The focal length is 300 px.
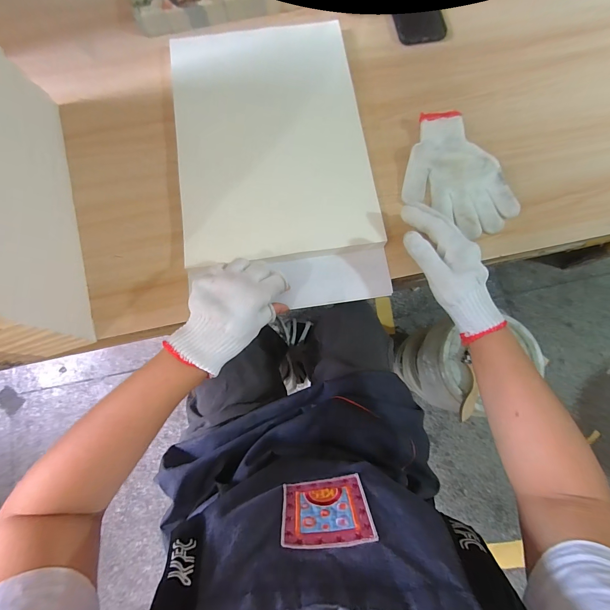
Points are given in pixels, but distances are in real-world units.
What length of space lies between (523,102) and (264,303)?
0.51m

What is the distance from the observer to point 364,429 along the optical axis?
0.47m

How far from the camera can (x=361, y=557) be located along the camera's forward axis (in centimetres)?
23.9

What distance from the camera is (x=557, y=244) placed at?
0.41 metres

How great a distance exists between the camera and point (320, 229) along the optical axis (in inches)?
15.82

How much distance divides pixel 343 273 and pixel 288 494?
10.35 inches

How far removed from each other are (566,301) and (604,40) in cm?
106.0

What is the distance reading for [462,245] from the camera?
334 millimetres

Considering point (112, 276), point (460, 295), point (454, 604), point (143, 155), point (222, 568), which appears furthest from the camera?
point (143, 155)

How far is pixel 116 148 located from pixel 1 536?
18.12 inches

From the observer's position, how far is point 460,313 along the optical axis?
0.34m

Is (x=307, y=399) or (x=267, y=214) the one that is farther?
(x=307, y=399)

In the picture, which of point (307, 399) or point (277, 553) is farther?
point (307, 399)

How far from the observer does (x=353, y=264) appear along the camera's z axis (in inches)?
15.98

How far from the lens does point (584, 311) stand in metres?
1.22

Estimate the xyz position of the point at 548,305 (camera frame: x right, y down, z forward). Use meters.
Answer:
(1.000, 0.001, 1.240)

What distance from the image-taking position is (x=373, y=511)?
278 mm

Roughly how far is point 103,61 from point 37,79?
9.6 centimetres

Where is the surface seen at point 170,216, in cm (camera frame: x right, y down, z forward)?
(-18.6, -12.2, 42.0)

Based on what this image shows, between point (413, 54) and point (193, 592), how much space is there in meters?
0.70

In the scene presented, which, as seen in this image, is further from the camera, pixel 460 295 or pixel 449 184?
pixel 449 184

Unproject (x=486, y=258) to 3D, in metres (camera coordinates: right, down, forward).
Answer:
(0.249, -0.064, 0.415)

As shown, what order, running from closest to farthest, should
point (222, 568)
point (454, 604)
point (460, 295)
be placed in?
point (454, 604) < point (222, 568) < point (460, 295)
